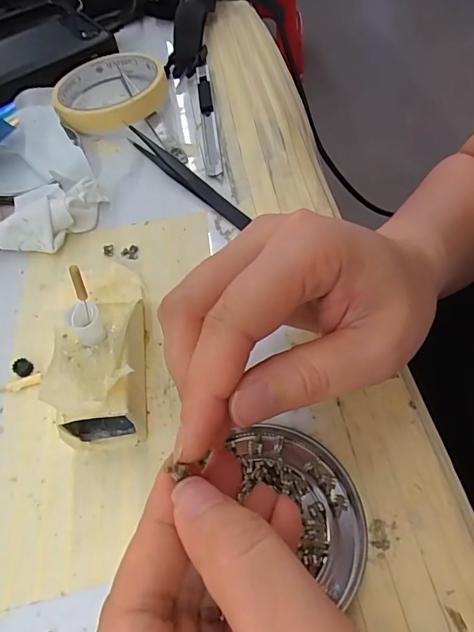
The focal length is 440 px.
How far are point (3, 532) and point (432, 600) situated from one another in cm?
17.3

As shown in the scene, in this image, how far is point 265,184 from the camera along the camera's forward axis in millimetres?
289

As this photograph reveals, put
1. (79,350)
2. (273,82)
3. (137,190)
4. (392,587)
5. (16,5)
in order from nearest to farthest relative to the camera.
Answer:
1. (392,587)
2. (79,350)
3. (137,190)
4. (273,82)
5. (16,5)

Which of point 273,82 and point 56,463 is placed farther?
point 273,82

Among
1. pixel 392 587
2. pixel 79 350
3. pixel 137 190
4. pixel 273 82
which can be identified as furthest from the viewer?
pixel 273 82

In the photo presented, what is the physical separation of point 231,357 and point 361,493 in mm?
98

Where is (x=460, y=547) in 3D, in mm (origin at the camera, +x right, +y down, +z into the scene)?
(86, 89, 170)

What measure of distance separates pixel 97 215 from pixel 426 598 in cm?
26.0

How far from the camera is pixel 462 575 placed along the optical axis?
16.5cm

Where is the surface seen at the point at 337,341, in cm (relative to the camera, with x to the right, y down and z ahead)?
(3.4, 0.9, 14.6)

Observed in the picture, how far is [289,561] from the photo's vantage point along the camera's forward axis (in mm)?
100

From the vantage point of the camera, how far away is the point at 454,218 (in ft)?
0.839

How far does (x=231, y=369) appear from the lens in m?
0.130

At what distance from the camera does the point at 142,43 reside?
0.410 m

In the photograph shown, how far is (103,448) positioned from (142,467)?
0.068 ft

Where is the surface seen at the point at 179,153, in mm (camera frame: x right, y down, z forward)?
(-41, -115, 312)

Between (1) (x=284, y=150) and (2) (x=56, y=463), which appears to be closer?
(2) (x=56, y=463)

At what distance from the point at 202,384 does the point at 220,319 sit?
2.0 cm

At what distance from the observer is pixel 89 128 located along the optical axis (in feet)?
1.075

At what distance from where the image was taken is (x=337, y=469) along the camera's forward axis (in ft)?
0.623

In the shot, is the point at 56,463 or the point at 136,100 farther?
the point at 136,100

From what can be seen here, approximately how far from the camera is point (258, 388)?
134 mm

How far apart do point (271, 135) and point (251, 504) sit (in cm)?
25.5
